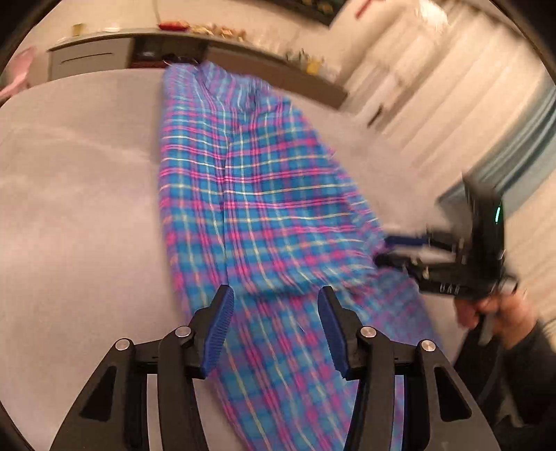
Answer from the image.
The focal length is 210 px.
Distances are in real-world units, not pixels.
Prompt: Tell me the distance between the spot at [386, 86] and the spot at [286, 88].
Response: 0.90 meters

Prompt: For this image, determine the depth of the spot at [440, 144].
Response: 1.23 meters

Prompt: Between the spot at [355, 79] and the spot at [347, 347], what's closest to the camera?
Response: the spot at [347, 347]

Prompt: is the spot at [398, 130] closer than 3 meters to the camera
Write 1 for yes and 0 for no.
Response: 1

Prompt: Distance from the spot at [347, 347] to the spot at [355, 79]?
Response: 2.09 meters

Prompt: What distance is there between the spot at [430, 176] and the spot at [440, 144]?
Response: 0.31 meters

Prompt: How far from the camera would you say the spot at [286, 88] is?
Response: 1.31 meters

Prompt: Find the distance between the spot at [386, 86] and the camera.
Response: 1.29 meters

